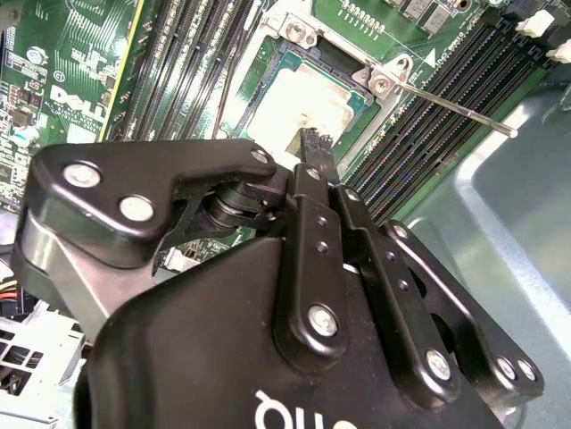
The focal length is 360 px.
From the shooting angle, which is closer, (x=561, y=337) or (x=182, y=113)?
(x=561, y=337)

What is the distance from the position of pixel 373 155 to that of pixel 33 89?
17.9cm

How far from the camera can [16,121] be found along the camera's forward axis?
0.182m

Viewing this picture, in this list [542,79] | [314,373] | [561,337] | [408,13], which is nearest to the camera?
[314,373]

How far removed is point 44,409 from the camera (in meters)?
0.216

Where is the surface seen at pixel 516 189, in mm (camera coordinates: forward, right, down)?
(167, 111, -12)

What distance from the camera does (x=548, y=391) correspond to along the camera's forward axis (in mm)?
119

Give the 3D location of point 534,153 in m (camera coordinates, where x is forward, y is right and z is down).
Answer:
(0.166, 0.120, -0.029)

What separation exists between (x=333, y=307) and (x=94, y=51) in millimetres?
165

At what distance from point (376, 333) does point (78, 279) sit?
0.065 m

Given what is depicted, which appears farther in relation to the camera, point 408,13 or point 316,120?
point 316,120

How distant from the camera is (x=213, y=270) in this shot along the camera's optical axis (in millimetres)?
75

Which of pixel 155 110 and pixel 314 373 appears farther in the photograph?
pixel 155 110

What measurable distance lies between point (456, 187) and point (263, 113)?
0.375 feet

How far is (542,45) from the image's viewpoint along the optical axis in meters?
0.149

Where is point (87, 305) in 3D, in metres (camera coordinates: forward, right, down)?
(0.067, -0.037, 0.018)

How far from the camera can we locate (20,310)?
0.214m

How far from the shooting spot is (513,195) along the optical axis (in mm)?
167

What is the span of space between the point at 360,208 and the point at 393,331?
58 millimetres

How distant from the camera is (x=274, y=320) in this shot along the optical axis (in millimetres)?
70

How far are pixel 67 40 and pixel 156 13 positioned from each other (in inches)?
1.91

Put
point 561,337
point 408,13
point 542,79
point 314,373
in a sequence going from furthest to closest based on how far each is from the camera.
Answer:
point 542,79
point 408,13
point 561,337
point 314,373

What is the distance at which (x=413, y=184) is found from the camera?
20.7 cm
